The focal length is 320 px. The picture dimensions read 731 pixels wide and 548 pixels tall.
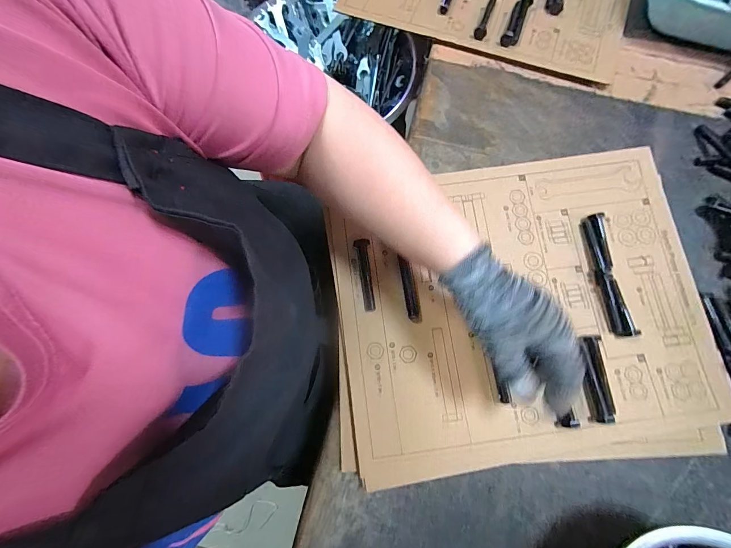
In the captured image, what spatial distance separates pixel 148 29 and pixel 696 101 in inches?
23.38

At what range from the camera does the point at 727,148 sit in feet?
1.259

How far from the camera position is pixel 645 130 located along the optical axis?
0.403m

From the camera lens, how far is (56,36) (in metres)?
0.121

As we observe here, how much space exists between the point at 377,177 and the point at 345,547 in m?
0.338

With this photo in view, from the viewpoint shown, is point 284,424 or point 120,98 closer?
point 120,98

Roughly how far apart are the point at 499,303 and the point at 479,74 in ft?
1.154

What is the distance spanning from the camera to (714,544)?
0.247 meters

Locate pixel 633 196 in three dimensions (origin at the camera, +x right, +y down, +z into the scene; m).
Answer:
(0.305, -0.088, 0.365)

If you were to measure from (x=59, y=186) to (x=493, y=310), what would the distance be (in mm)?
245

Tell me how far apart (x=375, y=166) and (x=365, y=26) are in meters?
0.506

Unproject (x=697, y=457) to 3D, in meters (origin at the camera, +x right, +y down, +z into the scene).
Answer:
(0.331, 0.183, 0.321)

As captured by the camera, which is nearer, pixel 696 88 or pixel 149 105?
pixel 149 105

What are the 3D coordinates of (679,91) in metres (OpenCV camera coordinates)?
(0.404, -0.235, 0.415)

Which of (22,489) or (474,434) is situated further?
(474,434)

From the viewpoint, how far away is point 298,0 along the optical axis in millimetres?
628

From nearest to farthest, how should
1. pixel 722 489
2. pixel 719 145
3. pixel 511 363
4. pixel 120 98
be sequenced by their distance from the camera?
1. pixel 120 98
2. pixel 511 363
3. pixel 722 489
4. pixel 719 145

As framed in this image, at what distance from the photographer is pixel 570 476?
317 millimetres

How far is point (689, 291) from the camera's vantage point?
1.141ft

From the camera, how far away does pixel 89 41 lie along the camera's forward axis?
131 mm

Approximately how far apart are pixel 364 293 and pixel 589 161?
0.304 metres

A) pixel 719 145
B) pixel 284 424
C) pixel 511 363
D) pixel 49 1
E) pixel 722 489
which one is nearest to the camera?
pixel 49 1

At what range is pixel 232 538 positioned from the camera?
93.6 cm
